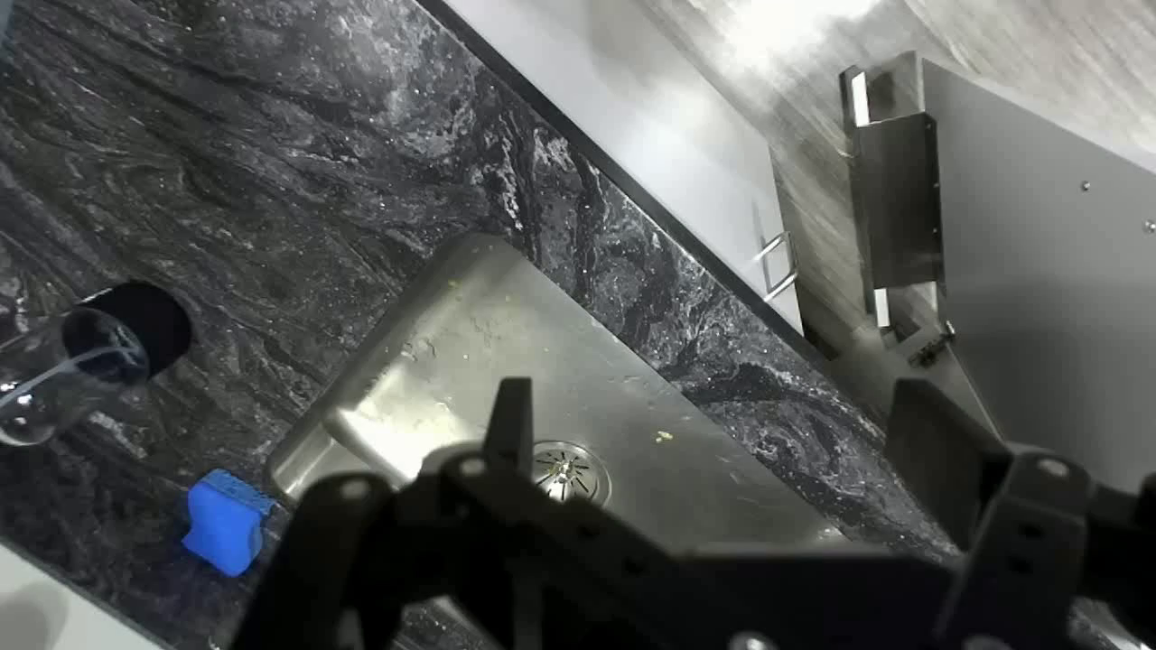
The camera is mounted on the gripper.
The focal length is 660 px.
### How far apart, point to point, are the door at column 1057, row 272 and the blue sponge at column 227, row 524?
around 33.7 in

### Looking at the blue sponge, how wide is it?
around 3.4 in

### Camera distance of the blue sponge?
around 25.8 in

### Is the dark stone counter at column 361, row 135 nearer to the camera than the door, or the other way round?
the dark stone counter

